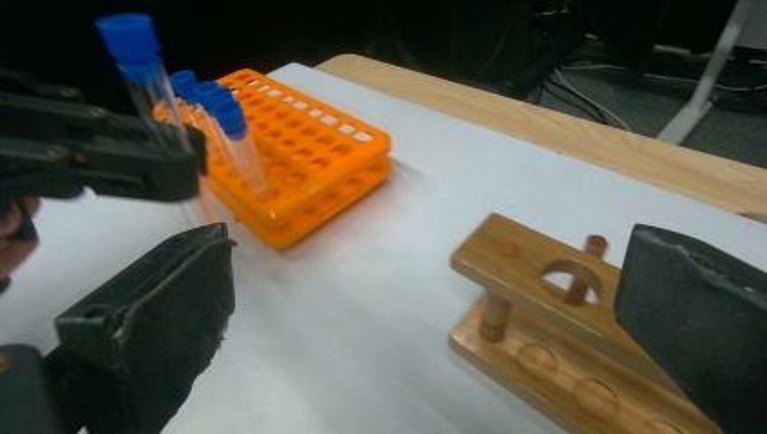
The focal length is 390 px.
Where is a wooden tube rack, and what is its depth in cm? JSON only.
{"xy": [545, 339], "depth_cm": 21.1}
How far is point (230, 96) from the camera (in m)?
0.238
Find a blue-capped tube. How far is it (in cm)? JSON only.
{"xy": [230, 114], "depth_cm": 22.0}
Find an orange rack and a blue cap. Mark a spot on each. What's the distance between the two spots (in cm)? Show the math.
Orange rack: at (322, 150), depth ≈ 31.0 cm
Blue cap: at (125, 29), depth ≈ 12.9 cm
Offset in the image plane ≈ 4.0 cm
Depth offset = 31.0 - 12.9 = 18.1 cm
Straight-line distance = √(offset in the image plane² + depth offset²) = √(4.0² + 18.1²) = 18.5 cm
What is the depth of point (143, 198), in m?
0.161
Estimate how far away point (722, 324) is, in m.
0.063
